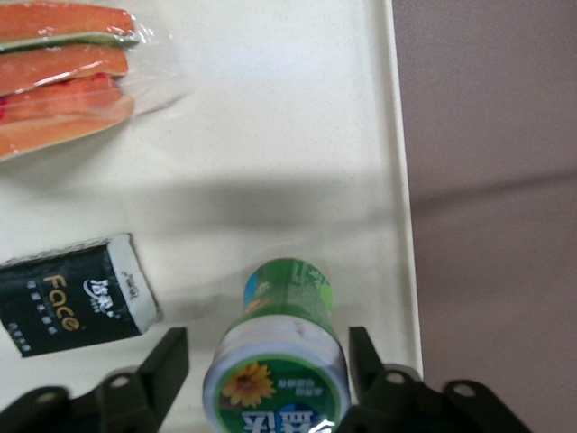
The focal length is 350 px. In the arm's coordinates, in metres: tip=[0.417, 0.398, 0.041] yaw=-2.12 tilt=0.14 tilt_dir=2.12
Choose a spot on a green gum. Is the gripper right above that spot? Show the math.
Green gum: pixel (280, 357)
Spot straight below the gripper: (270, 336)
Offset right in the picture ≈ 0.008 m
Offset up in the picture ≈ 0.014 m (measured in the arm's xy plane; from this camera angle, the point appears below the landing spot)
Picture right, in the arm's axes = (cos(yaw), sin(yaw)) = (cos(-2.12), sin(-2.12)) = (-0.522, -0.853)
Picture up, in the arm's axes = (-sin(yaw), cos(yaw)) = (0.853, -0.522)
Move = offset right * picture right + offset up * picture up = 0.008 * (-0.522, -0.853) + 0.014 * (0.853, -0.522) = (0.008, -0.014) m
New position = tip + move = (0.417, 0.398) + (0.008, -0.014) = (0.425, 0.384) m
Distance to move = sqrt(0.008^2 + (-0.014)^2) = 0.016 m
Lined up (within 0.02 m)? 0.016 < 0.02, so yes
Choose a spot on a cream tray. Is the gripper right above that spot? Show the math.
Cream tray: pixel (271, 135)
Spot straight below the gripper: (270, 336)
Offset right in the picture ≈ -0.002 m
Offset up in the picture ≈ 0.086 m
Picture right, in the arm's axes = (cos(yaw), sin(yaw)) = (cos(-2.12), sin(-2.12)) = (-0.522, -0.853)
Picture up, in the arm's axes = (-sin(yaw), cos(yaw)) = (0.853, -0.522)
Move = offset right * picture right + offset up * picture up = -0.002 * (-0.522, -0.853) + 0.086 * (0.853, -0.522) = (0.074, -0.043) m
New position = tip + move = (0.417, 0.398) + (0.074, -0.043) = (0.491, 0.355) m
Distance to move = sqrt(0.074^2 + (-0.043)^2) = 0.086 m
Lined up (within 0.02 m)? 0.086 >= 0.02, so no
